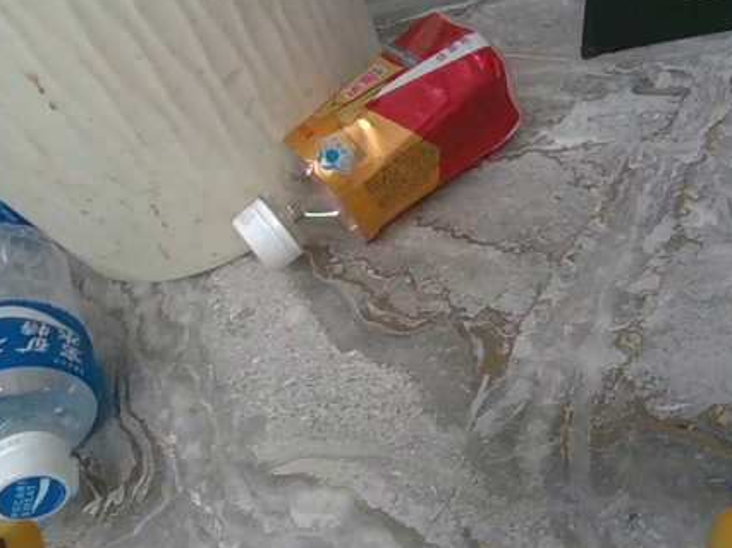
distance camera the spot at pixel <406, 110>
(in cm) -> 27.5
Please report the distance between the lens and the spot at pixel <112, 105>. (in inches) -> 10.3
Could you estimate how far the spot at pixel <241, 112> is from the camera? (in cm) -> 28.8
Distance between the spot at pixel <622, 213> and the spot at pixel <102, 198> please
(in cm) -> 22.1
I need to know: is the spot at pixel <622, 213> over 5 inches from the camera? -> Yes
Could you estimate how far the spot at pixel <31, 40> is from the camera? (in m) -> 0.237
